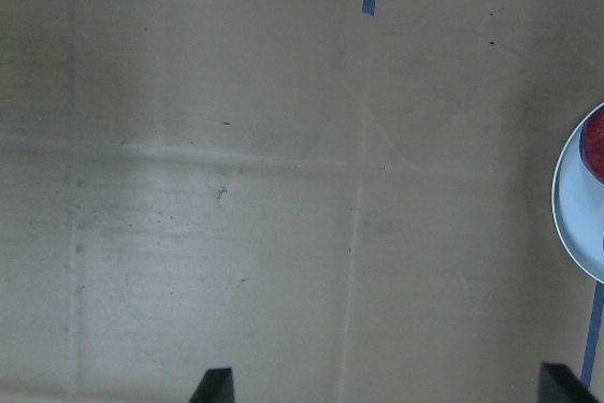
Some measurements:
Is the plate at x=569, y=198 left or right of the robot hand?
Right
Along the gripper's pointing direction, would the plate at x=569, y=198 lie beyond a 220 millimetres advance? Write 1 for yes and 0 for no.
1
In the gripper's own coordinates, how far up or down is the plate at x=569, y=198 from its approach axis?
Up by 30 millimetres
